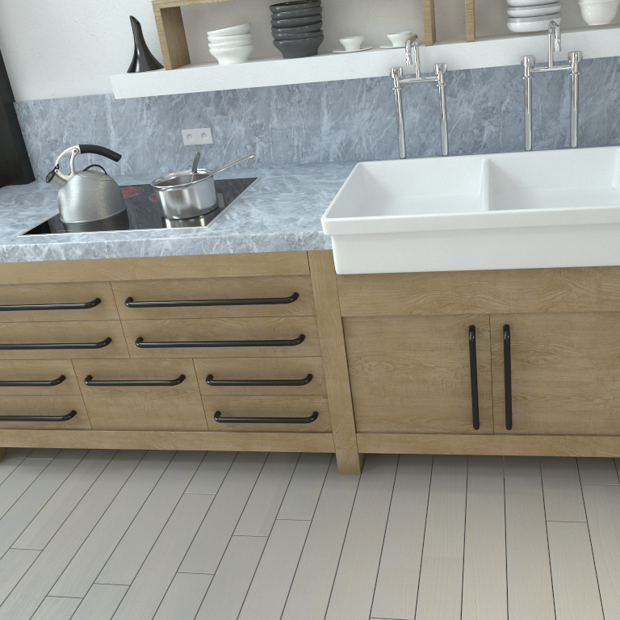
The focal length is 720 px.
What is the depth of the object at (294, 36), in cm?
286.3
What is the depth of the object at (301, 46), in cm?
287.3
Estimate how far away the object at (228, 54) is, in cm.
292.9
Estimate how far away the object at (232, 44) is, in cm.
292.0
